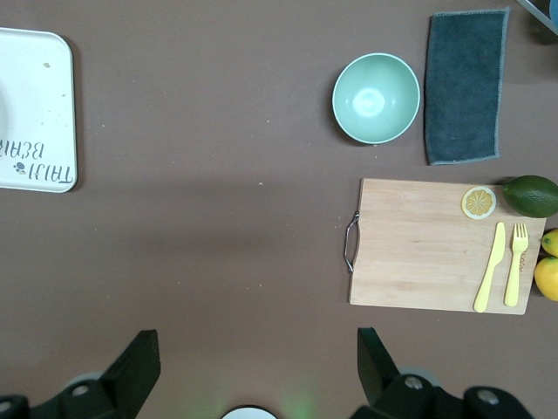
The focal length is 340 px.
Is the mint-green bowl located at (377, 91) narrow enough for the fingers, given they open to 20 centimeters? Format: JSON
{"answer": true}
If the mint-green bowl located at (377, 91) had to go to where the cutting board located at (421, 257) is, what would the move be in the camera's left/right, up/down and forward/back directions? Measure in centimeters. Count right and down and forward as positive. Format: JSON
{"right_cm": 9.8, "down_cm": 28.1, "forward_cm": 5.9}
